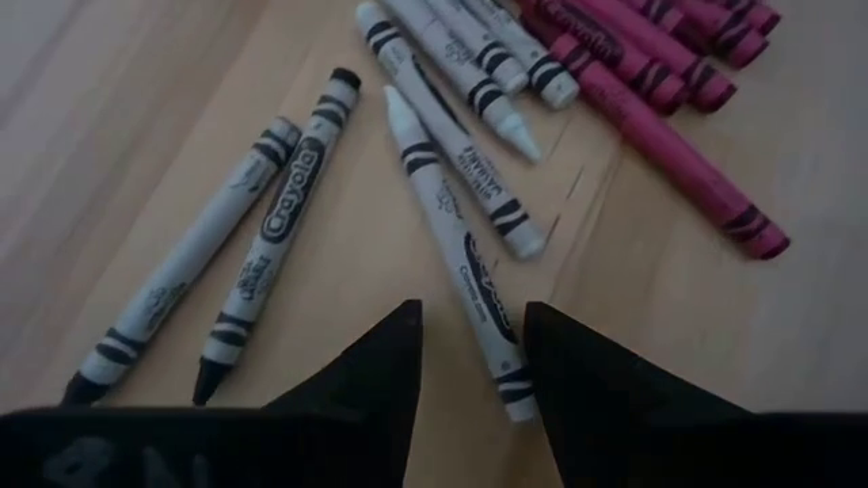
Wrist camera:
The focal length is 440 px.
Counting objects from the left edge of the photo, would the silvery-grey crayon at column 115, row 353 be counted before the grey crayon at column 471, row 279?
yes
If the grey crayon at column 471, row 279 slides right in the image, does the sideways gap between it and the silvery-grey crayon at column 115, row 353 get smaller?
no
Suppose the picture is drawn on a screen starting at its bottom row. Which shows up first, the grey crayon at column 471, row 279 or the silvery crayon at column 483, row 95?
the grey crayon
